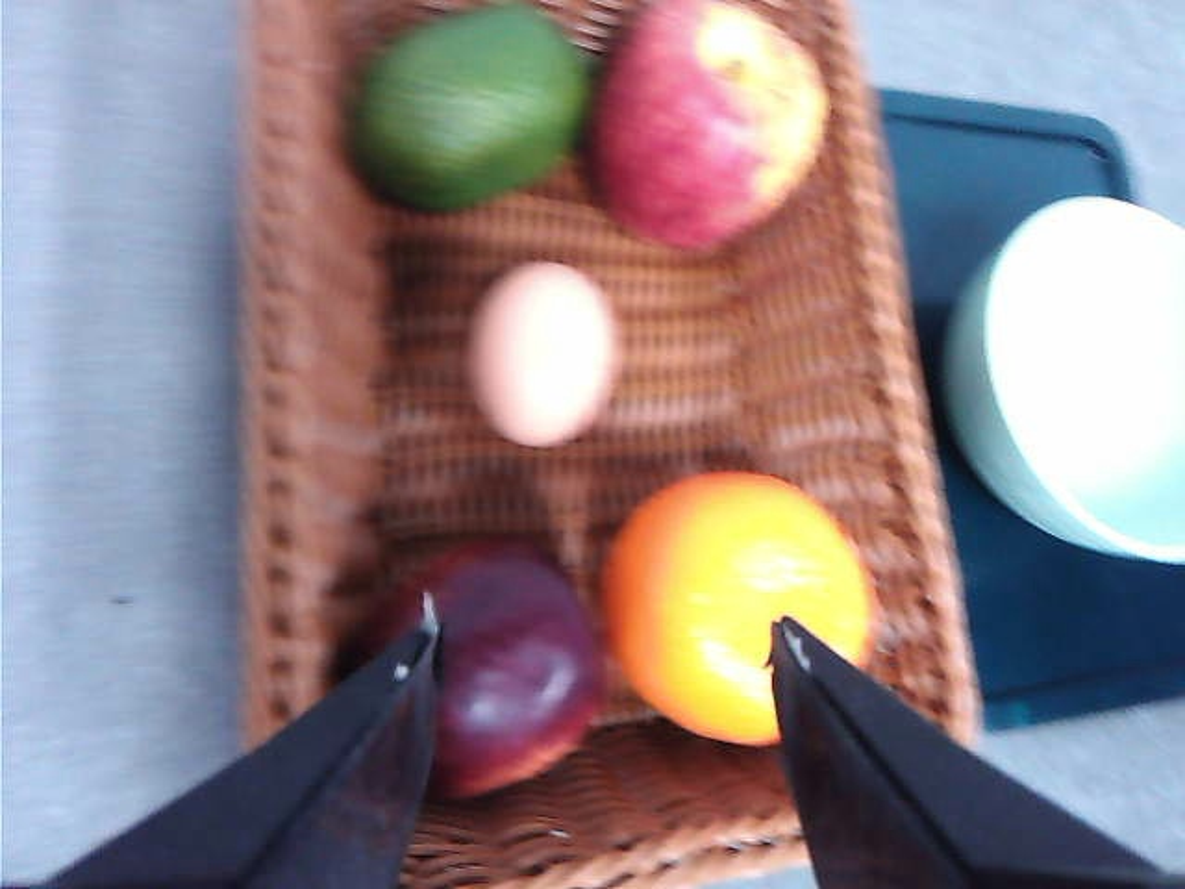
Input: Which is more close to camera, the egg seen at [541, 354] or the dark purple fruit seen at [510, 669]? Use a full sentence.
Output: The nearer to the camera, of the egg seen at [541, 354] and the dark purple fruit seen at [510, 669], is the dark purple fruit.
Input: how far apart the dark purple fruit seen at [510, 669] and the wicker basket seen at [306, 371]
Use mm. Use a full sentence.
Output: Taking depth into account, the dark purple fruit seen at [510, 669] and the wicker basket seen at [306, 371] are 90 millimetres apart.
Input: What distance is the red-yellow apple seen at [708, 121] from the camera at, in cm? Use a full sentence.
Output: The depth of the red-yellow apple seen at [708, 121] is 24.9 centimetres.
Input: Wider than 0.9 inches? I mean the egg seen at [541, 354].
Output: Yes.
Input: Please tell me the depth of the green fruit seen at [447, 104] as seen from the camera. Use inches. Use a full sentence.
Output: The green fruit seen at [447, 104] lies at roughly 9.5 inches from the camera.
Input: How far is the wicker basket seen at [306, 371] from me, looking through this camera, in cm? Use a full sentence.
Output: The wicker basket seen at [306, 371] has a depth from the camera of 21.3 centimetres.
